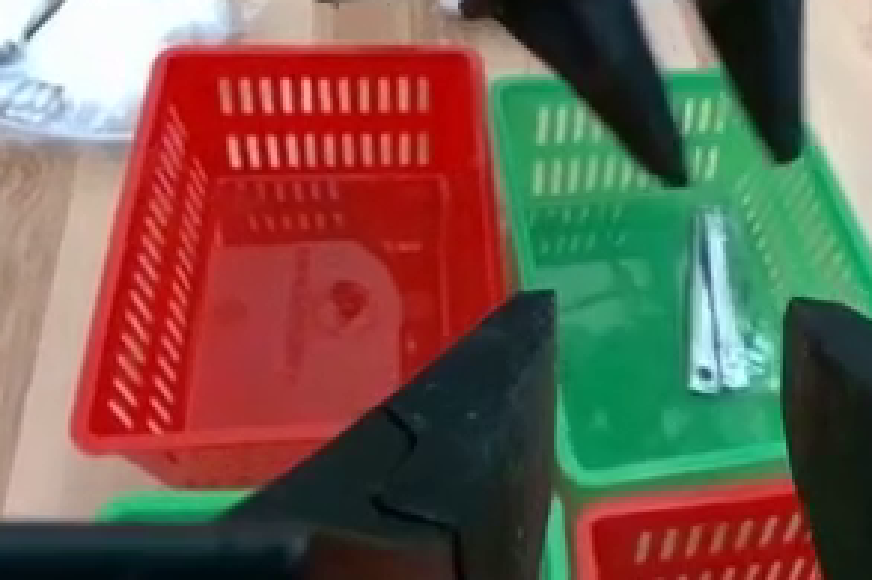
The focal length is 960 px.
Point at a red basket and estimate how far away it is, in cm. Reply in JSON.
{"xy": [311, 248], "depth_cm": 35.4}
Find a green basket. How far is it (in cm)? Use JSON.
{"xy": [653, 435], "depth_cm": 31.7}
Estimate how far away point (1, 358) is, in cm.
31.2
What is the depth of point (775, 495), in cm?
25.2
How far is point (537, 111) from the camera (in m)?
0.355
